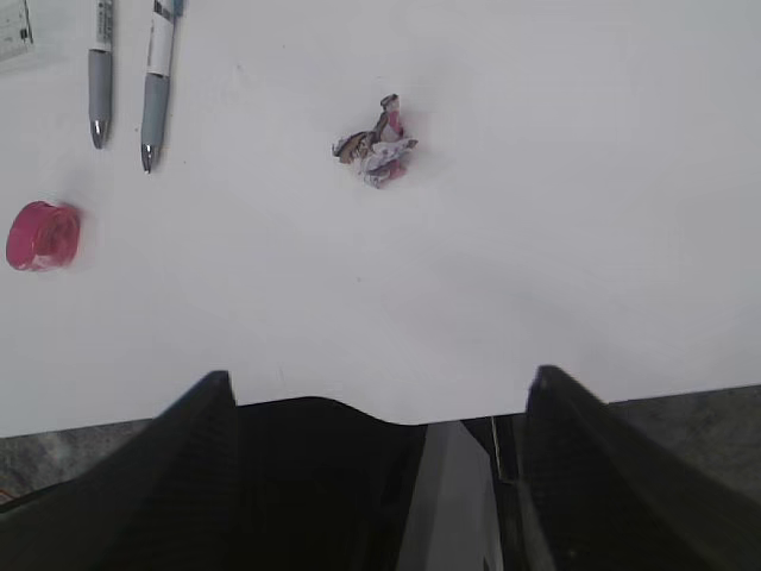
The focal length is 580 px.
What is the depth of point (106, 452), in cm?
134.7
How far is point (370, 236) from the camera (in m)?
0.328
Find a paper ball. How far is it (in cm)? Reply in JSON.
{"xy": [377, 143], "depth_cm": 27.5}
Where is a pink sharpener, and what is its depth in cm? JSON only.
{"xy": [42, 233], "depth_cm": 33.5}
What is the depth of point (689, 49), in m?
0.288
